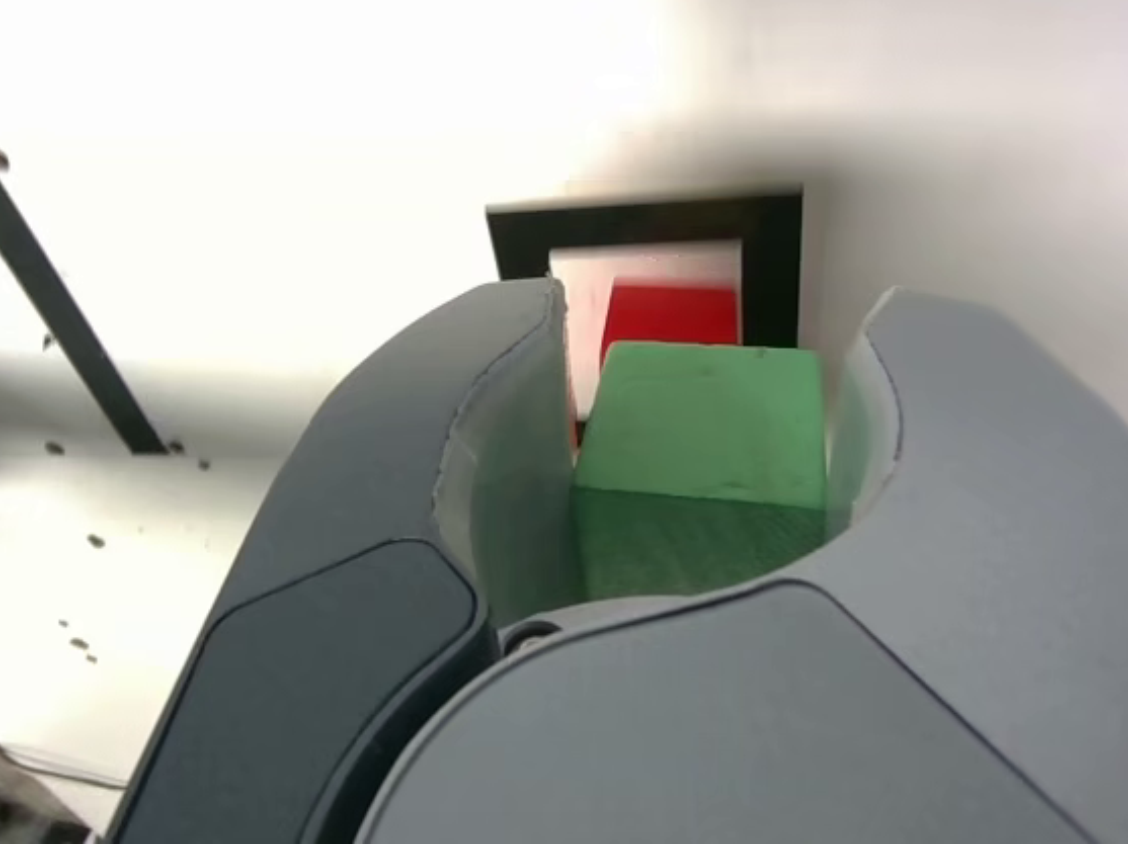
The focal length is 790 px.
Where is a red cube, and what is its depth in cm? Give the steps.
Position in the image: (671, 310)
Edges: (606, 323), (738, 323)
Size in the image = 738 − 606 = 132 px
True size ≈ 4.0 cm
Depth = focal length × true size ÷ size in the image = 790 × 4.0 ÷ 132 = 23.9 cm
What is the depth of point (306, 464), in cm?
8.5
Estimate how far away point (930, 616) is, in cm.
5.9
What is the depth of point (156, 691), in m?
0.50
